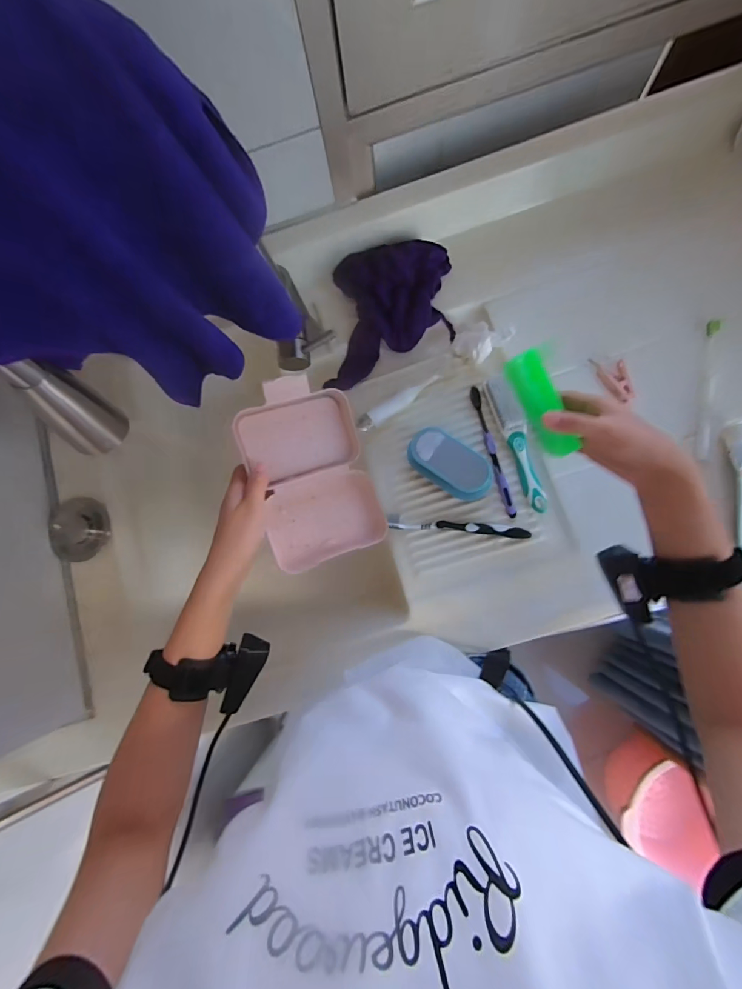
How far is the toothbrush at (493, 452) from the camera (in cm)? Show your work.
Edge pixels: (472, 386), (512, 519)
Real span parallel to the image plane ≈ 18.3 cm
Apparent span = sqrt((512 - 472)^2 + (519 - 386)^2) = 139 px
Focal length ≈ 400 px
Depth = focal length * real span / apparent span = 400 * 18.3 / 139 = 52.7 cm
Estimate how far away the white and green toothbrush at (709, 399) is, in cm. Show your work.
Edge pixels: (713, 319), (701, 463)
Real span parallel to the image plane ≈ 17.9 cm
Apparent span = sqrt((713 - 701)^2 + (463 - 319)^2) = 144 px
Depth = focal length * real span / apparent span = 400 * 17.9 / 144 = 49.7 cm
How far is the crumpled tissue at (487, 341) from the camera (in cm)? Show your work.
Edge pixels: (468, 363), (511, 327)
Real span parallel to the image plane ≈ 7.6 cm
Apparent span = sqrt((511 - 468)^2 + (363 - 327)^2) = 56 px
Depth = focal length * real span / apparent span = 400 * 7.6 / 56 = 54.3 cm
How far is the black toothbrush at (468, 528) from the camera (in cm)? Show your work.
Edge pixels: (388, 522), (531, 533)
Real span parallel to the image plane ≈ 18.2 cm
Apparent span = sqrt((531 - 388)^2 + (533 - 522)^2) = 143 px
Depth = focal length * real span / apparent span = 400 * 18.2 / 143 = 50.9 cm
